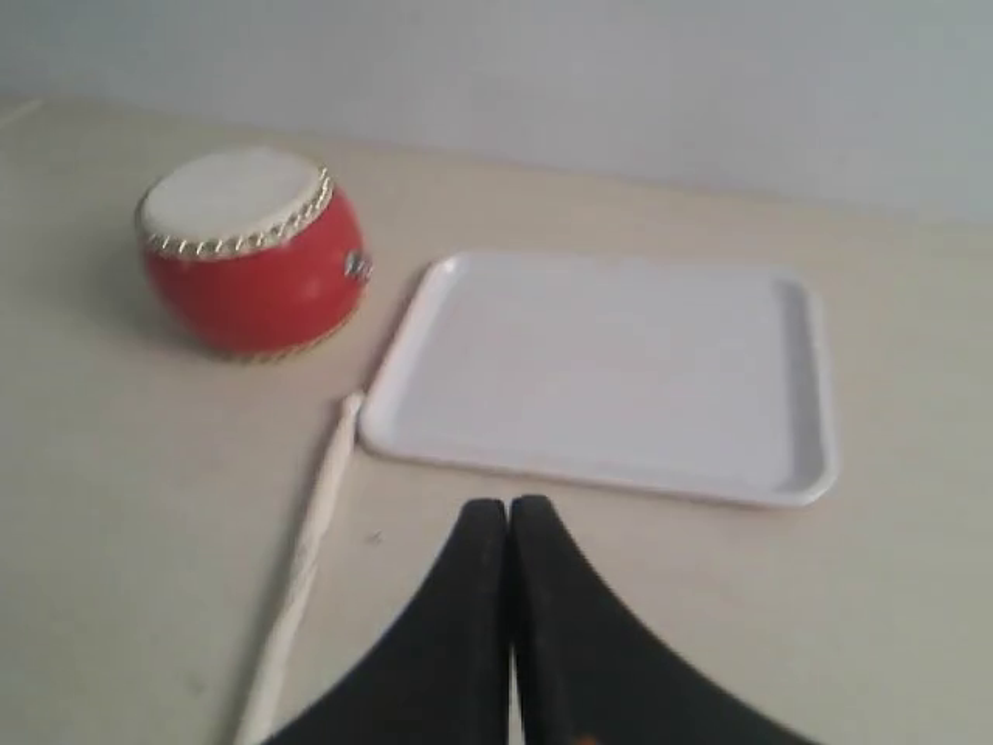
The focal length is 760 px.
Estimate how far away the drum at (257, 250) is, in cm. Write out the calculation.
Physical span ~ 13.1 cm
Edges: (155, 285), (354, 218)
Span in pixels = sqrt((354 - 155)**2 + (285 - 218)**2) = 210 px
Depth = focal length * physical span / span in pixels = 760 * 13.1 / 210 = 47.4 cm
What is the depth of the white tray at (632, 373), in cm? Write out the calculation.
Physical span ~ 26.8 cm
Edges: (393, 346), (827, 393)
Span in pixels = sqrt((827 - 393)**2 + (393 - 346)**2) = 437 px
Depth = focal length * physical span / span in pixels = 760 * 26.8 / 437 = 46.6 cm
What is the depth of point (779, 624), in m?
0.35
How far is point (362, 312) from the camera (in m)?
0.55
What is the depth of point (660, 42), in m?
0.55
